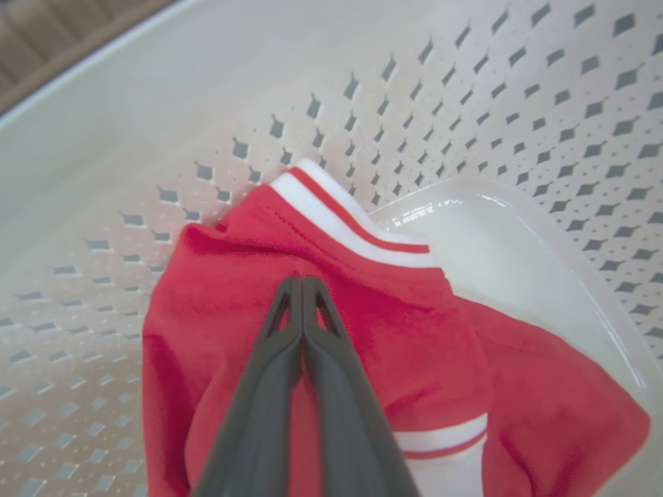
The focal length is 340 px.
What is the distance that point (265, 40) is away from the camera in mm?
75

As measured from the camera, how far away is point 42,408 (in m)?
0.114

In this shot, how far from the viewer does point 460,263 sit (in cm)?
17.3

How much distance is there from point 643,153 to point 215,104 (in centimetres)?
14.0

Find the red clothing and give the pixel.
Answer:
[392, 324]

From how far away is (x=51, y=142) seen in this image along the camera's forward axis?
66 millimetres

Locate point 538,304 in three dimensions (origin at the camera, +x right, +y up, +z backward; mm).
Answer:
(100, -27, -169)

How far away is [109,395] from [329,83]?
15.0 centimetres

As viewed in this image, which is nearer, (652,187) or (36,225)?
(36,225)

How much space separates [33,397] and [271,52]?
13.9 cm

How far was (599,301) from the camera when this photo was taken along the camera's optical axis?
6.37 inches

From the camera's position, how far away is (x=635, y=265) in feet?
0.464

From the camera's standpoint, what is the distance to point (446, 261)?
0.570 feet

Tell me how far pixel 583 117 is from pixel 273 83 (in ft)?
0.370

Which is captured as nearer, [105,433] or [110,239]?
[110,239]

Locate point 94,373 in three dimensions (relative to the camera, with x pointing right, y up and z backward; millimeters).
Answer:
(-94, -50, -127)

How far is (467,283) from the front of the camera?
17.2 centimetres

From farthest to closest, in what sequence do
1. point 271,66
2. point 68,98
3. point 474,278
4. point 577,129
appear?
point 474,278, point 577,129, point 271,66, point 68,98
